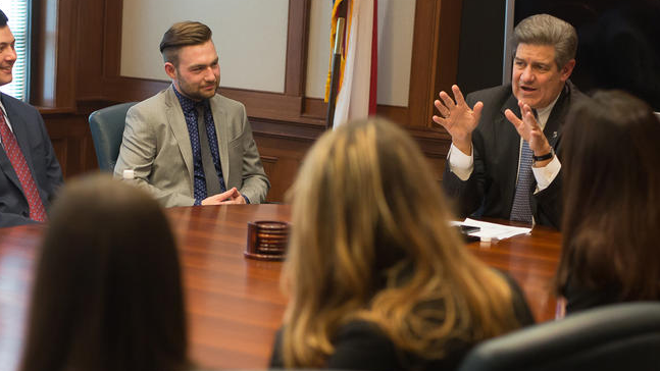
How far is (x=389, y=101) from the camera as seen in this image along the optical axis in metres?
5.85

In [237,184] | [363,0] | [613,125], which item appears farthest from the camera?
[363,0]

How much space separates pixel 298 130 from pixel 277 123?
135mm

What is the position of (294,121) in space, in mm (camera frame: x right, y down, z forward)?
(-202, -359, 6056)

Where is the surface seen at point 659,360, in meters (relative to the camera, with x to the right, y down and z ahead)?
(0.50, 0.26, 1.64)

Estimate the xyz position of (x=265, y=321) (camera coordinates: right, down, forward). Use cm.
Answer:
(-14, 30, 238)

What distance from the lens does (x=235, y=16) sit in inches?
245

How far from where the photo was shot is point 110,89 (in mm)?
6601

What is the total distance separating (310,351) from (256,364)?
0.50 meters

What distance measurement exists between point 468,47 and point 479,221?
7.21 feet

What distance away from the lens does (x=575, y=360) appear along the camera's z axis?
1.48 meters

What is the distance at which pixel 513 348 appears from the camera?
4.47ft

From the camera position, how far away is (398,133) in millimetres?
1680

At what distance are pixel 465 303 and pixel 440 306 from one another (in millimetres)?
42

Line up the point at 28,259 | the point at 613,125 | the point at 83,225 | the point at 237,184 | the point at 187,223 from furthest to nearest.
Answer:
1. the point at 237,184
2. the point at 187,223
3. the point at 28,259
4. the point at 613,125
5. the point at 83,225

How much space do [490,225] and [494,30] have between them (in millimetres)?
2295

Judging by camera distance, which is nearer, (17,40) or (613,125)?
(613,125)

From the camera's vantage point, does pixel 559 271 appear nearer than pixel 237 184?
Yes

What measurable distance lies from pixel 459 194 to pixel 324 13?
224 cm

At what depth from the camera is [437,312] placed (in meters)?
1.58

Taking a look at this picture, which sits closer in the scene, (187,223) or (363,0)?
(187,223)

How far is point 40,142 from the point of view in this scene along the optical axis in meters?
4.26

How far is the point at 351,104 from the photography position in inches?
223
